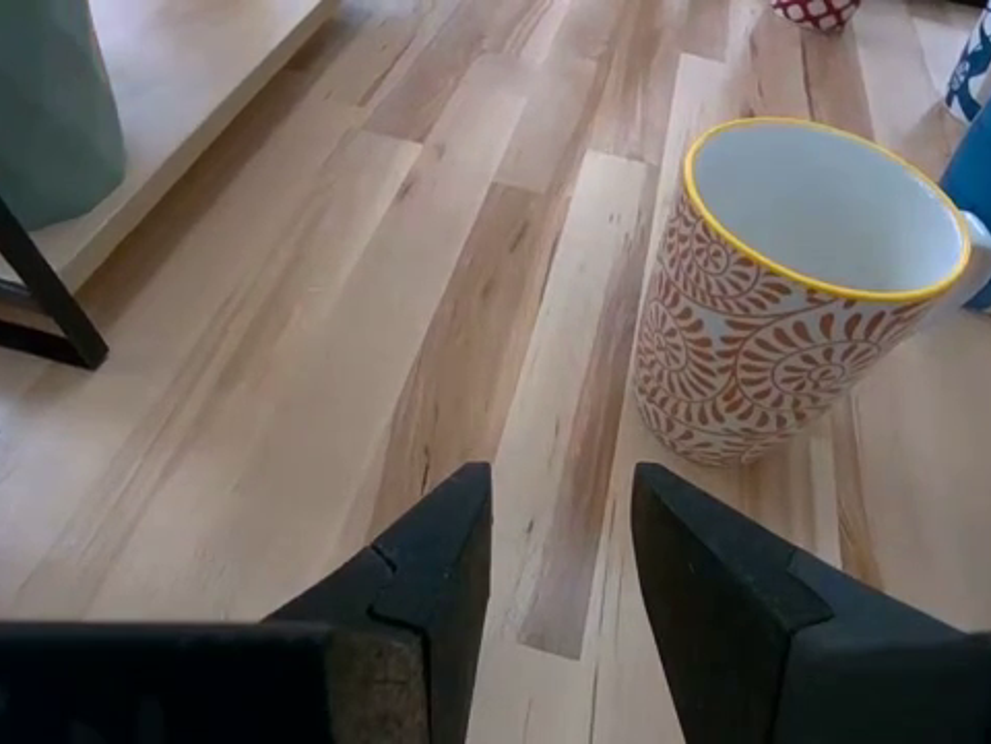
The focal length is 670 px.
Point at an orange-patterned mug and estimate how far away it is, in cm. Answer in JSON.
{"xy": [820, 249], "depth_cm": 24.1}
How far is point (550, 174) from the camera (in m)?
0.37
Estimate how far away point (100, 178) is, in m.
0.25
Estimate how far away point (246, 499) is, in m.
0.23
